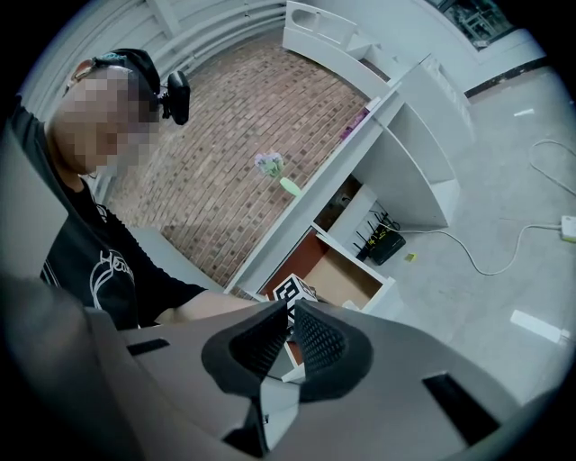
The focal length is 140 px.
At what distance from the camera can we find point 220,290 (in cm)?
92.8

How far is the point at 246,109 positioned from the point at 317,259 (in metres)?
1.328

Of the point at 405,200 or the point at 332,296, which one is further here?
the point at 405,200

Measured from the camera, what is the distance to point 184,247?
3.232 ft

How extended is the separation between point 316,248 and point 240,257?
2.446 ft

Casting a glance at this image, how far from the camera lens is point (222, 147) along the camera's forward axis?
3.107ft

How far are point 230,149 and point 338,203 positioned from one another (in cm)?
97.9

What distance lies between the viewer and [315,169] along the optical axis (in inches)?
40.84

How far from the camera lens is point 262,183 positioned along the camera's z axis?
100.9 cm

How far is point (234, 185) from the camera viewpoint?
989mm

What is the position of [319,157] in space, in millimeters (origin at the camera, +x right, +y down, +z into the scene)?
(253, -592, 1032)

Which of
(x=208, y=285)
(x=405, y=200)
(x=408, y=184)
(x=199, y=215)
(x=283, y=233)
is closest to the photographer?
(x=283, y=233)

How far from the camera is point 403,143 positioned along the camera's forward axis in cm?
55.3

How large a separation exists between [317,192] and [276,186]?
0.674 m

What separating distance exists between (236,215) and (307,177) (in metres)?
0.635

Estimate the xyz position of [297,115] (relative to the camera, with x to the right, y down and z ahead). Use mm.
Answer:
(79, -986, 981)

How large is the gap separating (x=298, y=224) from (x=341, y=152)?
27.6 cm

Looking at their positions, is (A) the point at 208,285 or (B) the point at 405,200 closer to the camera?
(B) the point at 405,200

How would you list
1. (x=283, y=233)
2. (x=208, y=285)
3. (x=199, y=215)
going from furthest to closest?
(x=199, y=215), (x=208, y=285), (x=283, y=233)

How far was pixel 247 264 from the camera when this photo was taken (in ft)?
1.267

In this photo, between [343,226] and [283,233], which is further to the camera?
[343,226]

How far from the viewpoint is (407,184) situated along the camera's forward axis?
599 millimetres

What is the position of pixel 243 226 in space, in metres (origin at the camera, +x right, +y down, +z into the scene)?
(-0.350, -0.017, 1.025)
